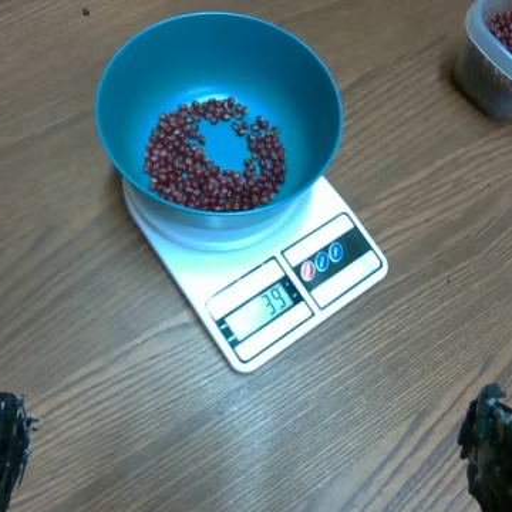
Q1. what depth is the display at pixel (270, 303) at
1. 35.2 cm
2. 66.0 cm
A1. 1. 35.2 cm

Q2. With respect to the gripper, is the display at pixel (270, 303) located on the left or on the right?
1. left
2. right
A2. 2. right

Q3. How much left-right adjustment before the fingers are lined up with the bowl at pixel (208, 56)?
1. right by 3.5 cm
2. left by 3.5 cm
A3. 2. left by 3.5 cm

Q4. How far away along the pointing direction is the bowl at pixel (208, 56) from the gripper fingertips?
1. 12.7 cm
2. 20.2 cm
3. 51.4 cm
4. 32.3 cm
A4. 4. 32.3 cm

Q5. On the wrist camera, does the arm need to shift up or down to be pointed dead at the bowl at pixel (208, 56)?
1. up
2. down
A5. 1. up

